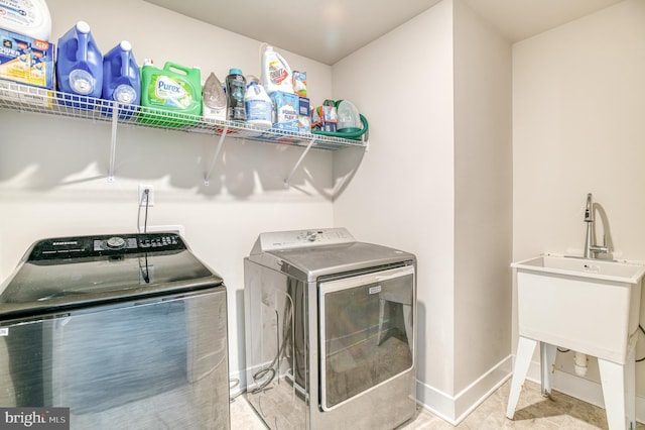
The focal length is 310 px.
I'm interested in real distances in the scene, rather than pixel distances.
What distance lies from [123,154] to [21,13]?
67cm

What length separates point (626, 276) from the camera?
5.66 ft

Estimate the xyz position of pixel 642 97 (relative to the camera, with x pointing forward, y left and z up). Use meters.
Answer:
(1.78, -1.82, 0.67)

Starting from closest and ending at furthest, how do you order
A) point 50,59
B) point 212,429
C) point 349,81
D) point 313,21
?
point 212,429, point 50,59, point 313,21, point 349,81

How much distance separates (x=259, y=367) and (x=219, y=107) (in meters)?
1.48

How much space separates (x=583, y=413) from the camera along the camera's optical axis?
72.7 inches

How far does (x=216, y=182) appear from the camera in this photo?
6.48ft

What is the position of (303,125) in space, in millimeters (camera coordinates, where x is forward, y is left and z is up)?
(1890, 113, 539)

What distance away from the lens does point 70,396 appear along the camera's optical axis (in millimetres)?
819

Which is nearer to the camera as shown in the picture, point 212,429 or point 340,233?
point 212,429

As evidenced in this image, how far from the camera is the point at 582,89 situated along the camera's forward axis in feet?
6.50

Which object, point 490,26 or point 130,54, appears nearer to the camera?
point 130,54

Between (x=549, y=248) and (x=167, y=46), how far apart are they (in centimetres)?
274

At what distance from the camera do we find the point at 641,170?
5.87ft

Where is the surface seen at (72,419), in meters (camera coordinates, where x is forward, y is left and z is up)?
(0.82, 0.66, -0.54)

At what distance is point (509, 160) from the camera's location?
227 centimetres

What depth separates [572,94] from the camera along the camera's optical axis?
202cm

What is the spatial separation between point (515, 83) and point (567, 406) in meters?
2.16

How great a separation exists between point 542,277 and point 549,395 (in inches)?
36.2

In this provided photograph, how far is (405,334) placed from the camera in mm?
1741

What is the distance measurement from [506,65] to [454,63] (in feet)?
2.50

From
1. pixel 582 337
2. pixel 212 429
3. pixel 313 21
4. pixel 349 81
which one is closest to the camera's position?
pixel 212 429

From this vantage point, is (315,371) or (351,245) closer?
(315,371)
